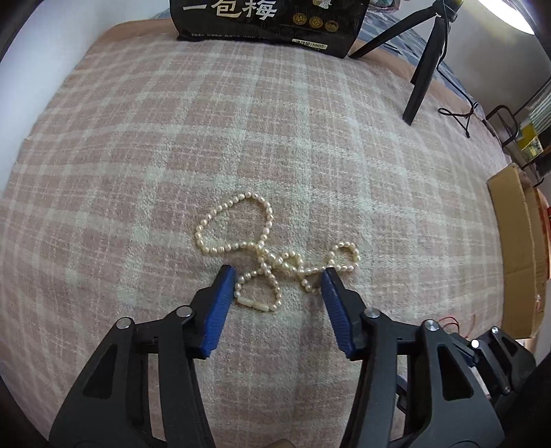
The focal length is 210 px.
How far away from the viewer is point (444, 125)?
0.217 meters

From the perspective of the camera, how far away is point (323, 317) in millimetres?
113

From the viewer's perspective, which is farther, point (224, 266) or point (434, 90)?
point (434, 90)

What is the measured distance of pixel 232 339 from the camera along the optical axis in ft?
0.329

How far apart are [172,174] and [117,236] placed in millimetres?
53

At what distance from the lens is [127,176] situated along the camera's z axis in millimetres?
117

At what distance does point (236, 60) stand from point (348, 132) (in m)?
0.139

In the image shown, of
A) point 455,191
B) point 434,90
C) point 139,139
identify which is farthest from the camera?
point 434,90

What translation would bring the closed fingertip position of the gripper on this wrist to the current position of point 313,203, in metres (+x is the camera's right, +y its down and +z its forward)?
(0.024, -0.043, 0.004)

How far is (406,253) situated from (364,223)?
43mm

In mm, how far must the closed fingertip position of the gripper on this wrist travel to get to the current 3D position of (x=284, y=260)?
16

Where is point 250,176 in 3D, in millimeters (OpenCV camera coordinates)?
(-16, -26, 132)

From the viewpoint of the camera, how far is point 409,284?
128 mm

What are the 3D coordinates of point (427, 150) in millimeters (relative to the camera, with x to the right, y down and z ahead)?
(166, -73, 182)

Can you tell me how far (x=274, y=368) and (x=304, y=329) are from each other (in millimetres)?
29

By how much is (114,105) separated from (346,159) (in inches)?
8.30

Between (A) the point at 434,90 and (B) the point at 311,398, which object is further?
(A) the point at 434,90

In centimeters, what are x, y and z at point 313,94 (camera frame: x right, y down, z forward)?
(3.6, -11.5, 17.3)

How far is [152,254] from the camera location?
106mm

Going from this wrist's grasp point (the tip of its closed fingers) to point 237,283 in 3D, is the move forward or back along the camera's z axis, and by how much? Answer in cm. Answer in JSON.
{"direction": "back", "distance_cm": 2.0}

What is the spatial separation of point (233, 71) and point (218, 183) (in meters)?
0.126

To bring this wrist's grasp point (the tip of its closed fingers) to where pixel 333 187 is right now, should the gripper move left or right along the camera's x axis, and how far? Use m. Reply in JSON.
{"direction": "right", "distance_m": 0.040}

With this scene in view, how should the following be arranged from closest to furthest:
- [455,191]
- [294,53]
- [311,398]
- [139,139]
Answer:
[311,398]
[139,139]
[455,191]
[294,53]

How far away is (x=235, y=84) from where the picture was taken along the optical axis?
0.526ft

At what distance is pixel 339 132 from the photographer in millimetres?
160

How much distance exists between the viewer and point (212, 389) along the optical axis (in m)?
0.087

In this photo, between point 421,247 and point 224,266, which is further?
point 421,247
